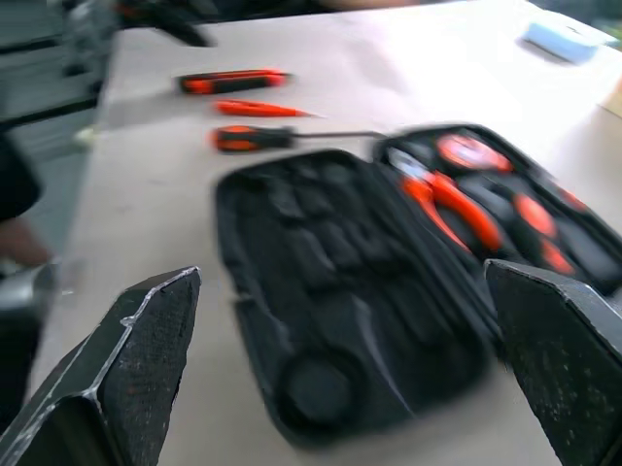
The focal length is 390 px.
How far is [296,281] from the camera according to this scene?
27.8 centimetres

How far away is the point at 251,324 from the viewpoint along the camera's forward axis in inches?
9.77

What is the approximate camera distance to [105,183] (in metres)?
0.385

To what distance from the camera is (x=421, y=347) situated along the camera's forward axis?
0.241 metres

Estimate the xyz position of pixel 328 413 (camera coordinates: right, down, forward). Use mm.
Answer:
(12, 99, 212)

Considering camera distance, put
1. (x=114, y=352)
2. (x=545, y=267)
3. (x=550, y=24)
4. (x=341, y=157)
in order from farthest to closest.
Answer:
(x=550, y=24) > (x=341, y=157) > (x=545, y=267) > (x=114, y=352)

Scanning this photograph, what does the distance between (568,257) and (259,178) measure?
25.1cm

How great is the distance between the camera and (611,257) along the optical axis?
27.2cm

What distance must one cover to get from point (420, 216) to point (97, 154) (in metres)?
0.349

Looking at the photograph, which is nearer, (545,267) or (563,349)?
(563,349)

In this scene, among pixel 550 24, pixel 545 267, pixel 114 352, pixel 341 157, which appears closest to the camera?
pixel 114 352

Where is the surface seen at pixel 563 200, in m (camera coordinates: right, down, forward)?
(0.204, -0.027, 0.301)

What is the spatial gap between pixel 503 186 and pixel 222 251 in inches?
9.20

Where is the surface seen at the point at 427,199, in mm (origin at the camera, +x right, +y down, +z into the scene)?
(101, -29, 320)

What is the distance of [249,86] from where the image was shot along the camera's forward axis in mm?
492

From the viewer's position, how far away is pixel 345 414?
0.210 metres

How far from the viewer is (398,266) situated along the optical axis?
27.6cm

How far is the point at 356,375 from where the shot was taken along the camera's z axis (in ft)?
0.745

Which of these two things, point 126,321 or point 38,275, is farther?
point 38,275

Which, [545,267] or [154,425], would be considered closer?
[154,425]

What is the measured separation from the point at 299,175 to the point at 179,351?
27.5cm

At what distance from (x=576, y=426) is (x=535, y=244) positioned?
24.3cm

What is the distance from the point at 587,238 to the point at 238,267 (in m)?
0.260
